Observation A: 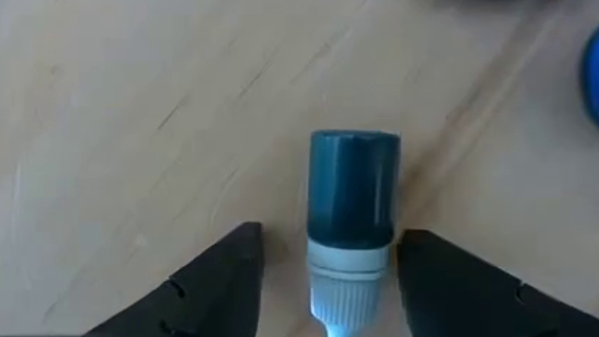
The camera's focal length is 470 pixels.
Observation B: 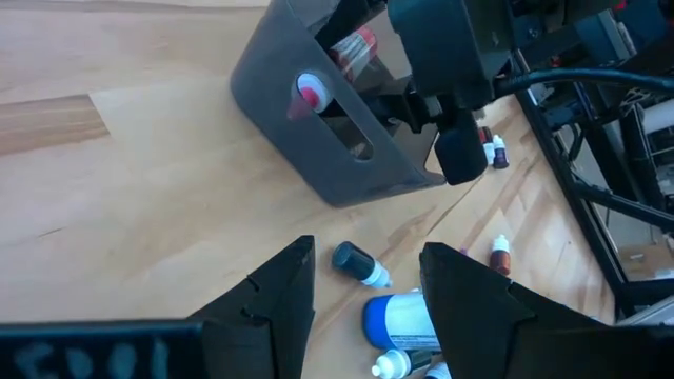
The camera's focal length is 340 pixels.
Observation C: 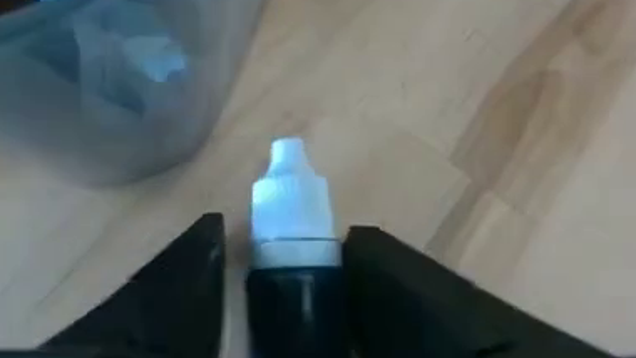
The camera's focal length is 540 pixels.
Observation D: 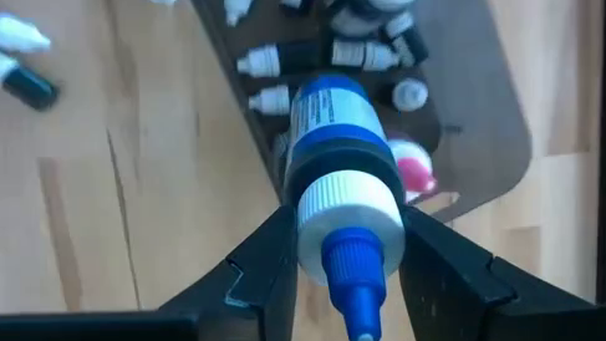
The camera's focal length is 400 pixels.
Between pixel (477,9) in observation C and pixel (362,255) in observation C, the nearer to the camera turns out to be pixel (362,255) in observation C.
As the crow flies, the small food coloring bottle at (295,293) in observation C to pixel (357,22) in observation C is 7.1 centimetres.
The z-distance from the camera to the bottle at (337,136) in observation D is 11.6 centimetres.
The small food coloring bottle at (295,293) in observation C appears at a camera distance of 9.7 centimetres.
